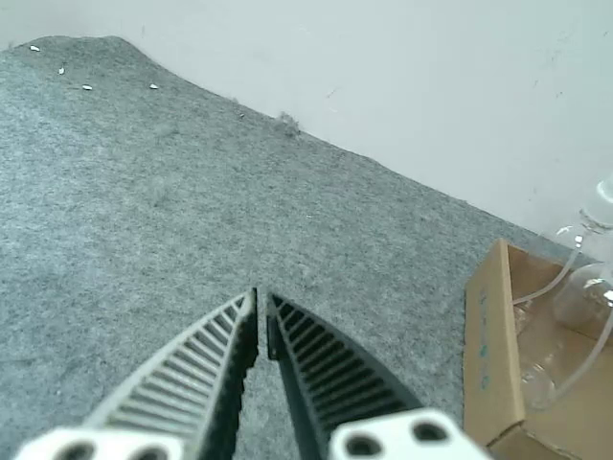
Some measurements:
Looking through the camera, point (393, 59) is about four hundred eighty-one millimetres away.
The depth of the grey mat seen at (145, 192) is three hundred ninety millimetres.
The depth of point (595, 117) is four hundred thirty-three millimetres.
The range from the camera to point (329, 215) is four hundred thirty-one millimetres.
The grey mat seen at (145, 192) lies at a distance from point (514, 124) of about three hundred eighty-six millimetres.
